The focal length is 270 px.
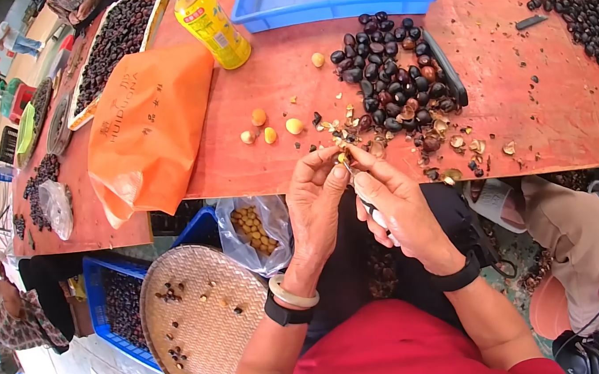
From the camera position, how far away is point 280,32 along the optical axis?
1.486ft

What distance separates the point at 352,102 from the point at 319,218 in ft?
0.650

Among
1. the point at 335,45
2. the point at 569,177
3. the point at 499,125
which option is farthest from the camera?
the point at 569,177

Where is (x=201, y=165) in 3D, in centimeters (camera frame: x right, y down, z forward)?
(-17.2, -3.6, 45.4)

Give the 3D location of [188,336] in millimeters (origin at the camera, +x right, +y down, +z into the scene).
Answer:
(-371, 464, 712)

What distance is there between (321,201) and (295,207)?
0.030 meters

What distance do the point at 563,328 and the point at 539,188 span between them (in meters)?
0.490

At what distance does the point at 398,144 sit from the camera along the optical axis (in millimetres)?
363

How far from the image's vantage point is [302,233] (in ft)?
0.979

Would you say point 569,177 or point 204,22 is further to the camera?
point 569,177

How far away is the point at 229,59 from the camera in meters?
0.433

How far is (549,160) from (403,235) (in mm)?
297

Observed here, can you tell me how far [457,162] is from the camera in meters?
0.334

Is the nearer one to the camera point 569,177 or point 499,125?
point 499,125

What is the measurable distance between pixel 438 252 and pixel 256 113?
0.327 metres

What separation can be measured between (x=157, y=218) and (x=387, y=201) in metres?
0.672

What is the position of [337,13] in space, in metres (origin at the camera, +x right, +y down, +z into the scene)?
(0.053, -0.299, 0.396)

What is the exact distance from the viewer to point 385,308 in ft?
1.227

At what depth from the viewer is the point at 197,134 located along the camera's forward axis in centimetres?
44.7

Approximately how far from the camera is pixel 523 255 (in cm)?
59.5

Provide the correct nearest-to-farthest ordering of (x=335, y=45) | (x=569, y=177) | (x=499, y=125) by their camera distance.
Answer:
(x=499, y=125) → (x=335, y=45) → (x=569, y=177)

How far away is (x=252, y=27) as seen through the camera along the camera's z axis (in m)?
0.444
